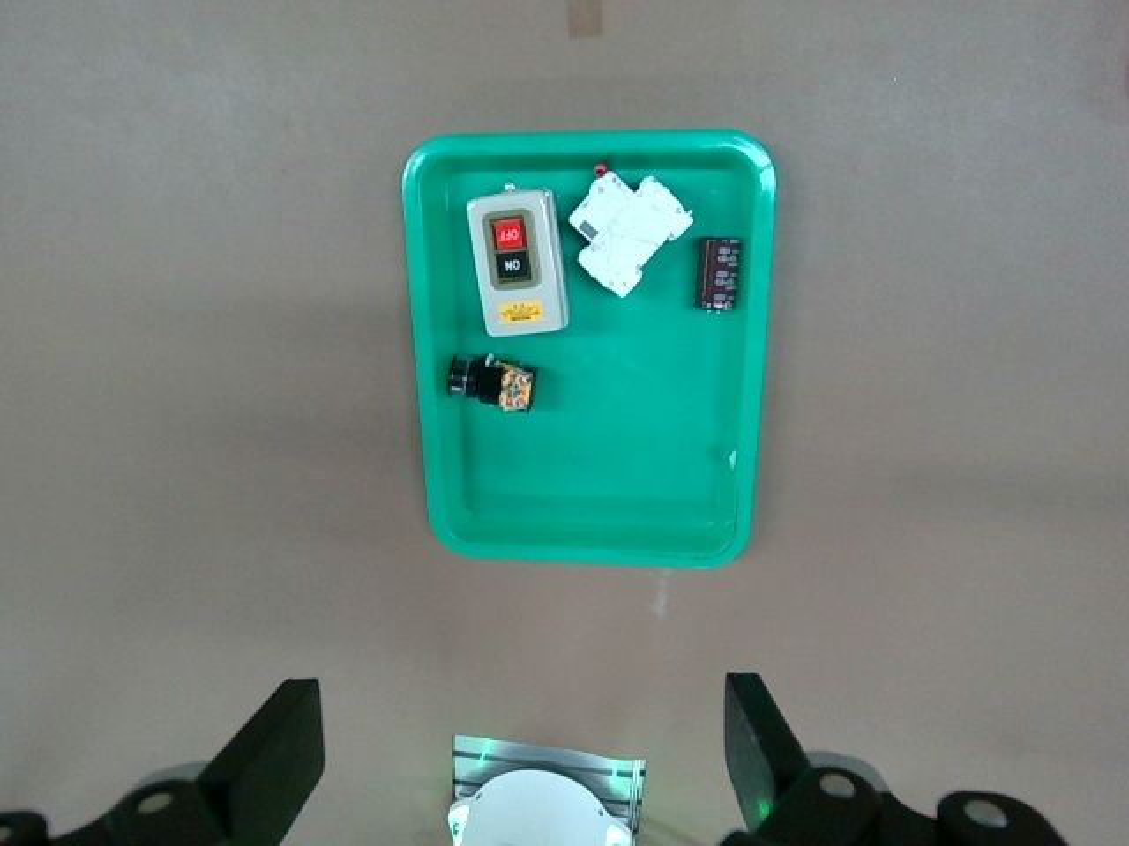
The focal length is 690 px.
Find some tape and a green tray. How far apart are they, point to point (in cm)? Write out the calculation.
Tape: at (590, 27), depth ≈ 46.6 cm
Green tray: at (628, 466), depth ≈ 56.6 cm
Gap across the image ≈ 30.9 cm
Depth gap = 56.6 - 46.6 = 10.0 cm
Straight-line distance = sqrt(gap across the image^2 + depth gap^2) = sqrt(30.9^2 + 10.0^2) = 32.5 cm
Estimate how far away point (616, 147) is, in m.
0.471
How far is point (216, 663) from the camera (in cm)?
68.5
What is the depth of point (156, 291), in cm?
56.3
